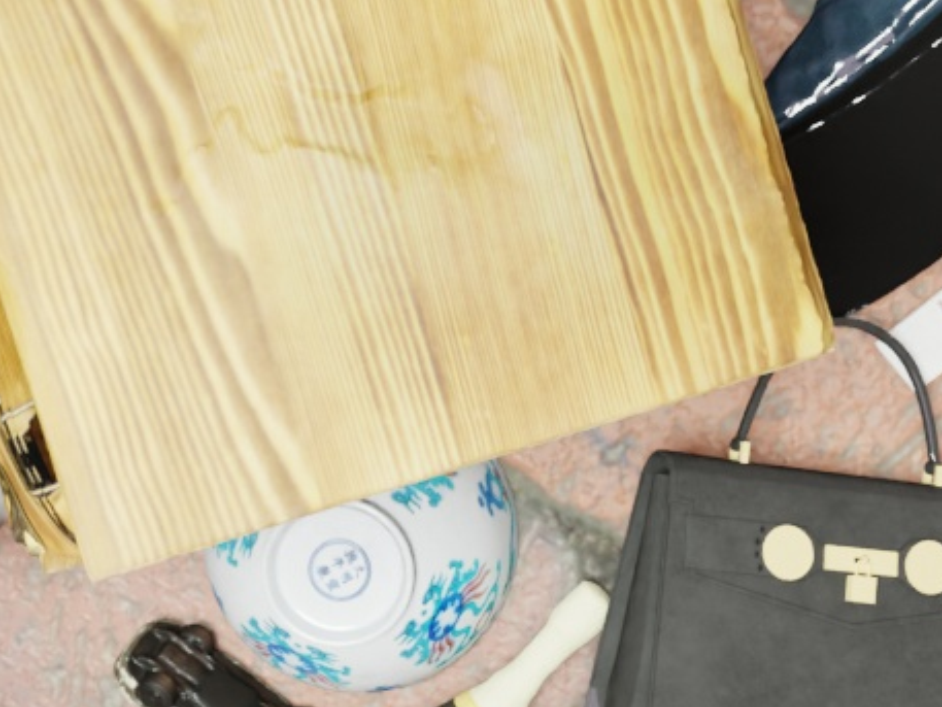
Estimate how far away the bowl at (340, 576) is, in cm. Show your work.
Edge pixels: (215, 600), (514, 511)
Real size: about 13.6 cm
Size in pixels = sqrt((514 - 215)^2 + (600 - 511)^2) = 312 px
Focal length: about 1890 px
Distance = focal length * real size / size in pixels = 1890 * 13.6 / 312 = 82.4 cm
